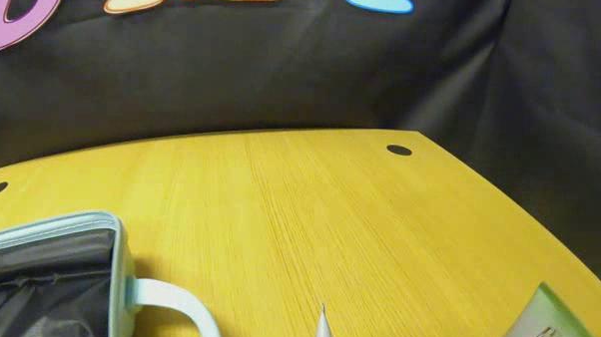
> depth from camera for the spot at pixel (400, 200)
17.3 inches
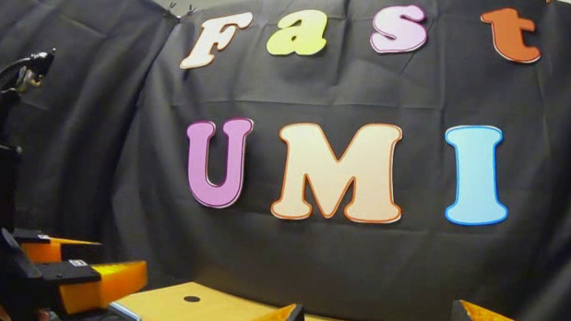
> depth from camera for the spot at pixel (488, 305)
21.2 inches
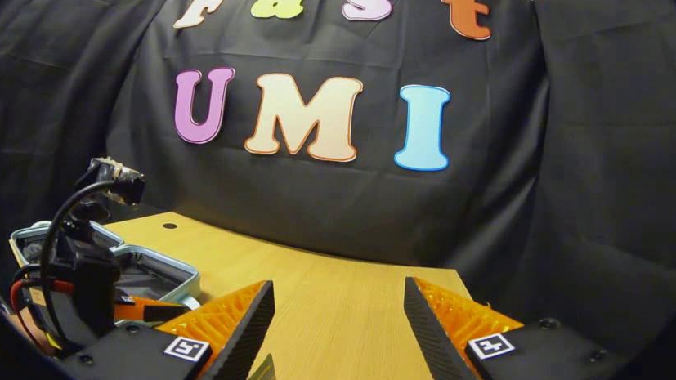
> depth from camera for the spot at pixel (504, 25)
26.3 inches
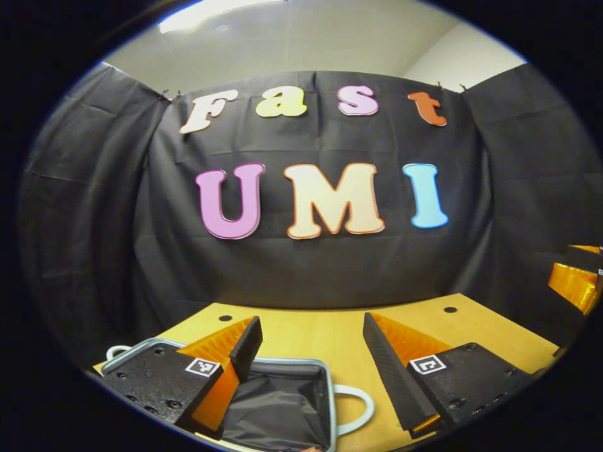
> depth from camera for the spot at pixel (412, 349)
3.1 inches
